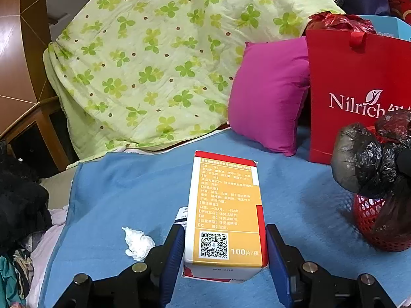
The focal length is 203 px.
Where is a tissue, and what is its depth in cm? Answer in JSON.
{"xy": [137, 243], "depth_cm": 35.6}
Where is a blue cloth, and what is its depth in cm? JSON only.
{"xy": [130, 188], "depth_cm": 60.3}
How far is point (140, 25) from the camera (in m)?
0.77
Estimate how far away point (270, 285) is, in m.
0.26
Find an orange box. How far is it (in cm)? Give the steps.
Pixel: (226, 214)
Edges: (187, 214), (263, 220)
Size in pixels = sqrt((263 - 187)**2 + (220 - 214)**2) = 76 px
Real size ~ 4.5 cm
Distance = focal length * real size / size in pixels = 203 * 4.5 / 76 = 12.0 cm
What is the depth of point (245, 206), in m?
0.12
